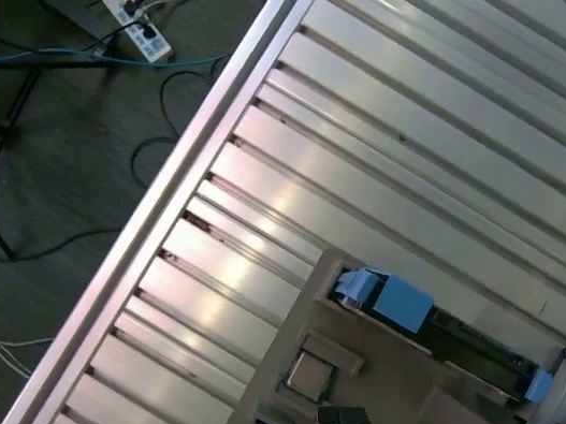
the disk depth from viewpoint - 22 cm
the processor chip width (real) - 3 cm
the processor chip camera distance - 36 cm
